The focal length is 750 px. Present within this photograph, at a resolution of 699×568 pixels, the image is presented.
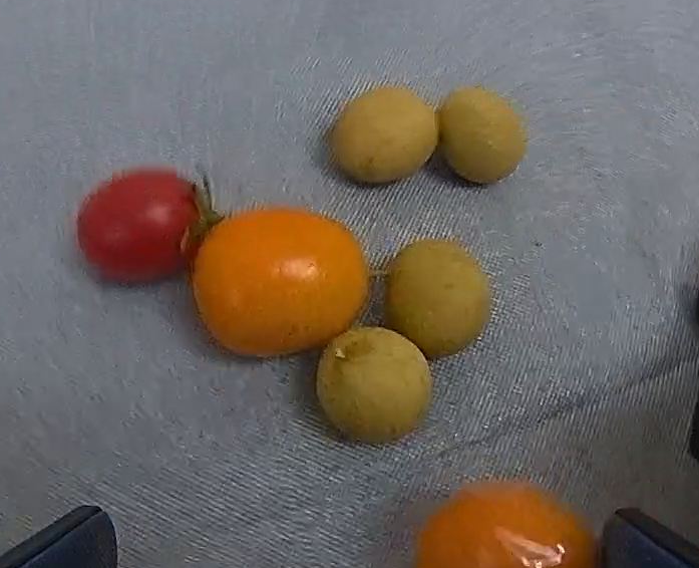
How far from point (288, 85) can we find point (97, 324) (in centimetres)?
8.5

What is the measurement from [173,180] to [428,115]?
2.57 inches

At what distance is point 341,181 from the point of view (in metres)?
0.19

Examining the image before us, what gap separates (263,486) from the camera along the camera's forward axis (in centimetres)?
15.1

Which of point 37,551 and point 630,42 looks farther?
point 630,42

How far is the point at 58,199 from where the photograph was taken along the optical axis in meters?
0.18

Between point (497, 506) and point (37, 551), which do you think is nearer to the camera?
point (37, 551)

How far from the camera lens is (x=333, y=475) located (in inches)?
6.00

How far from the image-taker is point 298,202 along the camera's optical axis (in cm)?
18.5

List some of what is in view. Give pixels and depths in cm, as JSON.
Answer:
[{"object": "red tomato", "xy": [137, 222], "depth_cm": 16.2}, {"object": "wrapped orange fruit", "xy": [504, 567], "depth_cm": 12.4}]

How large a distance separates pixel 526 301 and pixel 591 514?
5.2 cm

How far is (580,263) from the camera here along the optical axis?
17.9 centimetres

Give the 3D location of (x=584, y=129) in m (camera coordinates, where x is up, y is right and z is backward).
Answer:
(0.044, 0.066, -0.200)

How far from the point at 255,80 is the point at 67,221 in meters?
0.07

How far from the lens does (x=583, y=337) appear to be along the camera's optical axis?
169 millimetres

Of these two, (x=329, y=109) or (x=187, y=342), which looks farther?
(x=329, y=109)

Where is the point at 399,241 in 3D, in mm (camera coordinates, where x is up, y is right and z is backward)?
(10, 12, -180)

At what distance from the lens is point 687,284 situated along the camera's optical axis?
17.7cm
